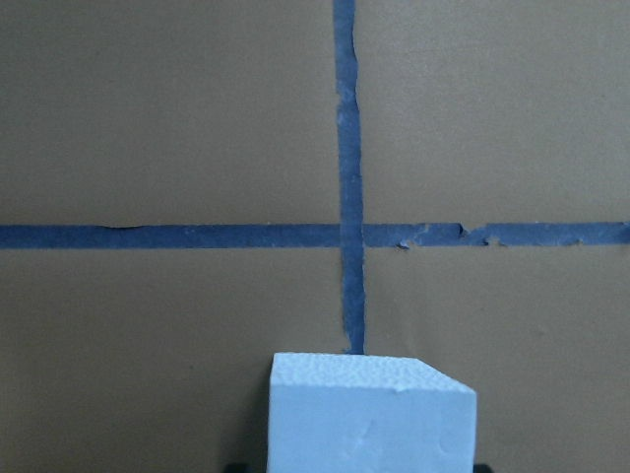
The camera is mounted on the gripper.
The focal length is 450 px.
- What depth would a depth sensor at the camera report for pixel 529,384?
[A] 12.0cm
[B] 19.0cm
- B
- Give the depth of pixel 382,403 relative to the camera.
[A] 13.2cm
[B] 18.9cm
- A
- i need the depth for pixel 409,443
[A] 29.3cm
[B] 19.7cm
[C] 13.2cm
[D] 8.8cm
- C
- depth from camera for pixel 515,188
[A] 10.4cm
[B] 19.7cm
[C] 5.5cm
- B
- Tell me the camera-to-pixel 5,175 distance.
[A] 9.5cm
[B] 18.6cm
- B
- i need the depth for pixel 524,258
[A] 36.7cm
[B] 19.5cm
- B
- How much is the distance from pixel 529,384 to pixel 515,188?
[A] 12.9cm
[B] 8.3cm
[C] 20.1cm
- B
